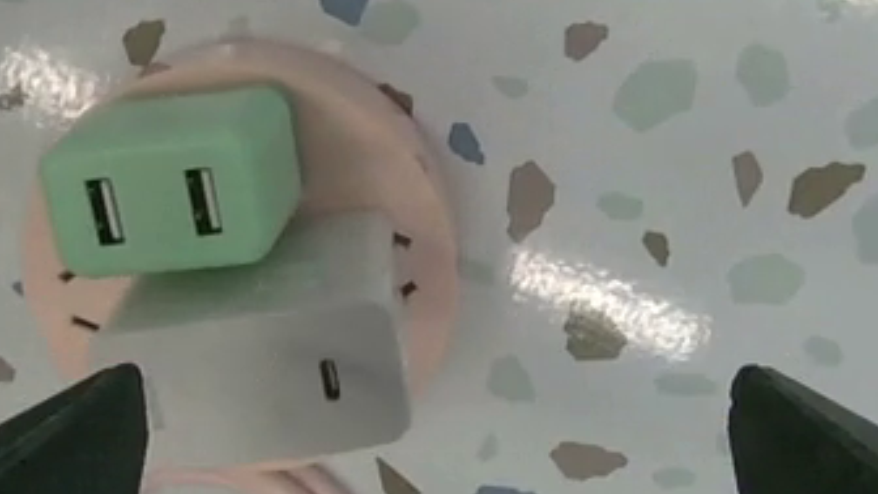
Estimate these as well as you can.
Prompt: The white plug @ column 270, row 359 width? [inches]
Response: Maybe 1.4 in.

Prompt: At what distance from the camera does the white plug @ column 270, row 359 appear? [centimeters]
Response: I'd say 18.1 cm.

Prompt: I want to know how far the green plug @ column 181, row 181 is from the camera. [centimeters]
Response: Approximately 18.0 cm.

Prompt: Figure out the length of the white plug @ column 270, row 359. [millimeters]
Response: Around 54 mm, longest side.

